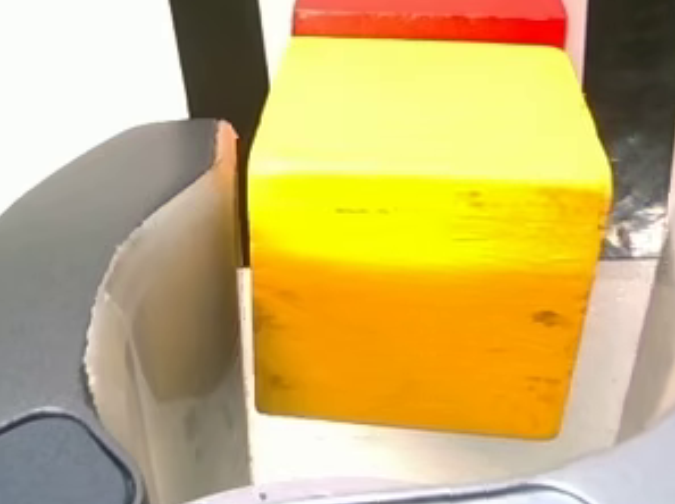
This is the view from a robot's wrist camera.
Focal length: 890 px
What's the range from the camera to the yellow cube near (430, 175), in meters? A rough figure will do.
around 0.09 m
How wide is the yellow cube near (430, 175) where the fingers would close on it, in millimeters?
around 37 mm
